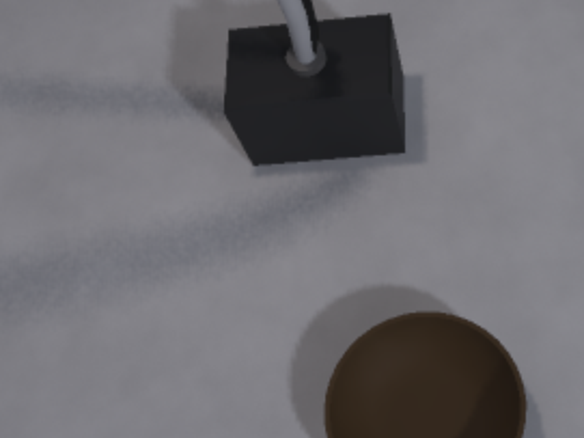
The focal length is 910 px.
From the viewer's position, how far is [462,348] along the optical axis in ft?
1.60

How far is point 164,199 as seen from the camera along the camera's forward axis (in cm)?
59.0

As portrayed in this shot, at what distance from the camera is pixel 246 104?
52.7cm

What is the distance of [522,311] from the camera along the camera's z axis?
0.50 metres

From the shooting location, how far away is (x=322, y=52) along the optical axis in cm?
52.5

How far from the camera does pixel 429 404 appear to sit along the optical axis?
0.49 m

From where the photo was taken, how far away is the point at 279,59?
53.6 centimetres
